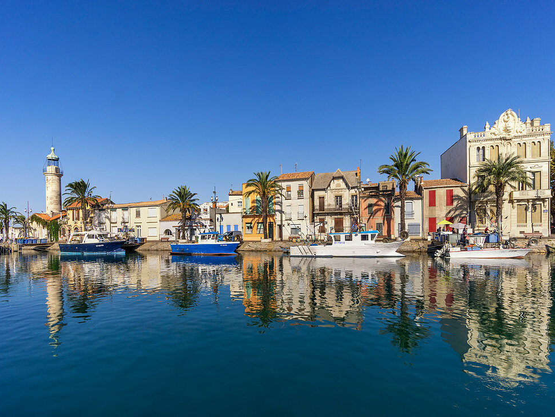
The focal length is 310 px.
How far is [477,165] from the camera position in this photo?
4664 cm

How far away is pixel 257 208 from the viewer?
55.0 m

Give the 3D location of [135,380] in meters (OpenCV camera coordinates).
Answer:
(-3.62, 4.39, 7.75)

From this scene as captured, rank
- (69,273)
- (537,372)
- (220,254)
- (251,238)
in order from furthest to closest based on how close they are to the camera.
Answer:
(251,238), (220,254), (69,273), (537,372)

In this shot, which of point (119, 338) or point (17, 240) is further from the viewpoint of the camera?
point (17, 240)

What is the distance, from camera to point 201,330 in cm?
1146

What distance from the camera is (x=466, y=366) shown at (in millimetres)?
8384

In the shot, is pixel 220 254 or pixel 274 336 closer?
pixel 274 336

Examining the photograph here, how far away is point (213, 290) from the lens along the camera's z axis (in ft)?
62.4

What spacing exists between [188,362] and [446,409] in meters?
6.52

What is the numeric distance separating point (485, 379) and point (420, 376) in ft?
4.97

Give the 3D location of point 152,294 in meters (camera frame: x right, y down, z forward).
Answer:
(-7.36, 5.09, 17.92)

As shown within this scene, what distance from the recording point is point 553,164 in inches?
1903

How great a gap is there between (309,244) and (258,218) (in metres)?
17.1

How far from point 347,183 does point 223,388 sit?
47073mm

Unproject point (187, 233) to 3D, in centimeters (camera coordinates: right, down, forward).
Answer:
(-1813, 506, 6117)

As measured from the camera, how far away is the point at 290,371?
8174mm

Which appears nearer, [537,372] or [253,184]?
[537,372]

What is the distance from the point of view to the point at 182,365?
28.1 feet

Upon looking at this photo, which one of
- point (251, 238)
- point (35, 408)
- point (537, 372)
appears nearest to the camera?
point (35, 408)

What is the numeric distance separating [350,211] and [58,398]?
47536 millimetres

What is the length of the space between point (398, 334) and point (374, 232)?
27.6 meters

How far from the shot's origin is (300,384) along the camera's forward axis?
295 inches
